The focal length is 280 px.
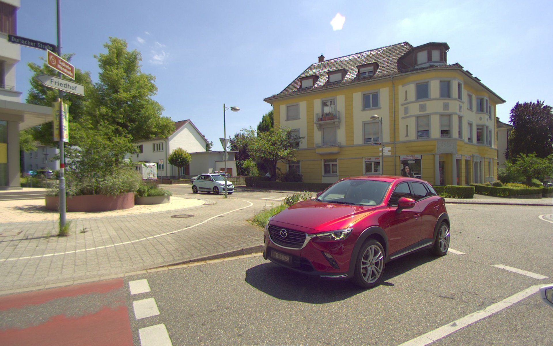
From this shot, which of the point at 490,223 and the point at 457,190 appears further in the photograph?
the point at 457,190

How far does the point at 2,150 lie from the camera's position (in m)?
15.0

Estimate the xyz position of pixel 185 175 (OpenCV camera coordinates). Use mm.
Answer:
(-14791, 0, 44778)

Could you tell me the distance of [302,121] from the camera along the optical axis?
33366 mm

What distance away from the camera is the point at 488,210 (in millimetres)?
11944

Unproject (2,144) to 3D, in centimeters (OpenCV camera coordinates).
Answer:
(-1463, -157, 1505)

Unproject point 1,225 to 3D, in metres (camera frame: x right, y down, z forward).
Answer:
(-7.00, 1.23, 7.17)

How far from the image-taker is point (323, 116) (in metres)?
31.2

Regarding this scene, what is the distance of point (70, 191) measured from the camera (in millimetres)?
10081

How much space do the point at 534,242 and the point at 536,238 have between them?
24.0 inches

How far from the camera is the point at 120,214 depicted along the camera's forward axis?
31.6 ft

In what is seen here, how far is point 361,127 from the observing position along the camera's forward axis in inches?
1177

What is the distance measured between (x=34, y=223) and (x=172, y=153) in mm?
32421

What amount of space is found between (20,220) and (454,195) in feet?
76.3

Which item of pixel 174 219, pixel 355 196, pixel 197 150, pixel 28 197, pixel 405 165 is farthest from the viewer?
pixel 197 150

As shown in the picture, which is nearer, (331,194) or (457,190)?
(331,194)

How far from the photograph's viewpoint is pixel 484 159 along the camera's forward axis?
3496 centimetres

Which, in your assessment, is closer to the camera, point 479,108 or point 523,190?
point 523,190

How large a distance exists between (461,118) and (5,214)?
32802mm

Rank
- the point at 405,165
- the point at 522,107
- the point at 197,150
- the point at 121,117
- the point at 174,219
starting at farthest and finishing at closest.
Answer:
the point at 522,107, the point at 197,150, the point at 405,165, the point at 121,117, the point at 174,219

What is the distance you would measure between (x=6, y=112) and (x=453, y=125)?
32629 mm

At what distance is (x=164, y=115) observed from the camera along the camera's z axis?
2844cm

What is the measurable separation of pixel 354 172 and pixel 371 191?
82.2ft
